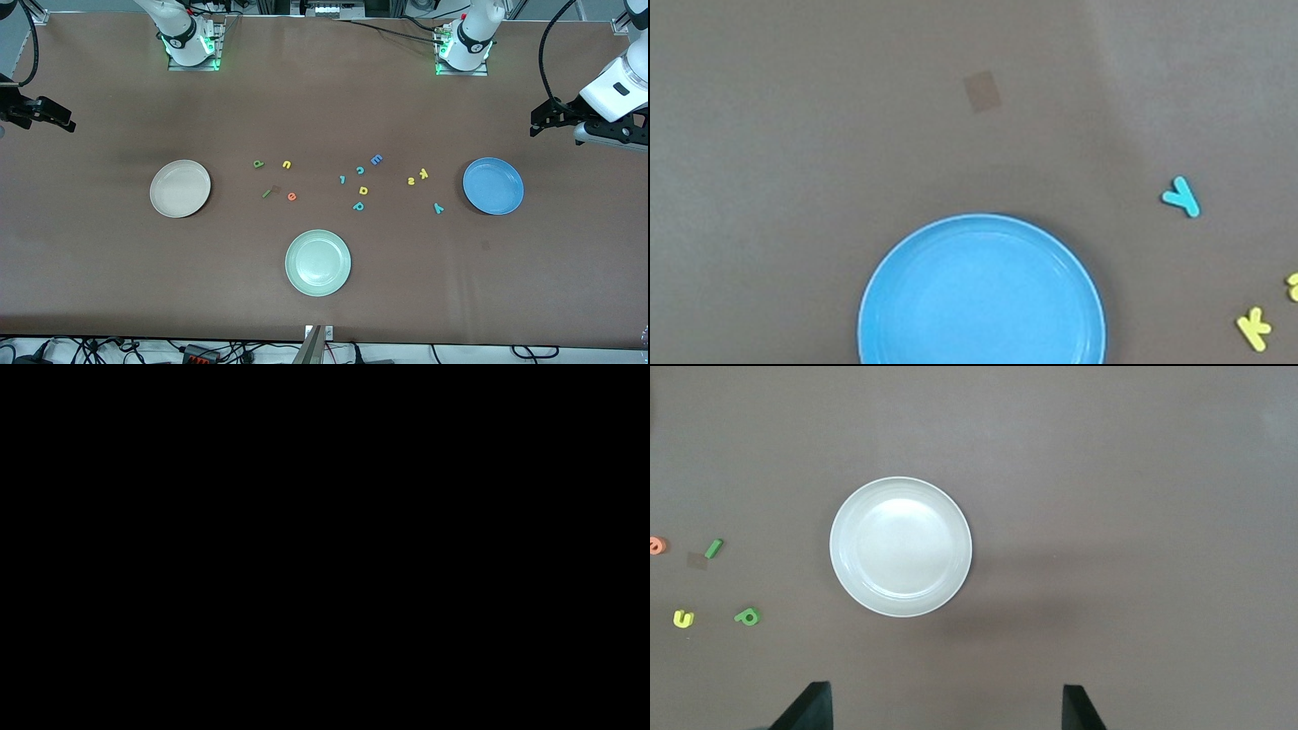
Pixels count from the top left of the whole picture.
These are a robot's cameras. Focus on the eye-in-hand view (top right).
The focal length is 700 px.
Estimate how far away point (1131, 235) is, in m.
0.575
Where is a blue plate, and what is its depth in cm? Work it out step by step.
Location: (981, 334)
Edges: (857, 335), (1105, 335)
Apparent span = 1105 - 857 = 248 px
Actual span ≈ 19.9 cm
Distance from the camera = focal length · actual span / apparent span = 700 · 19.9 / 248 = 56.2 cm
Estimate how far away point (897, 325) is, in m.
0.573
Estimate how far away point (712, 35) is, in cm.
55.7
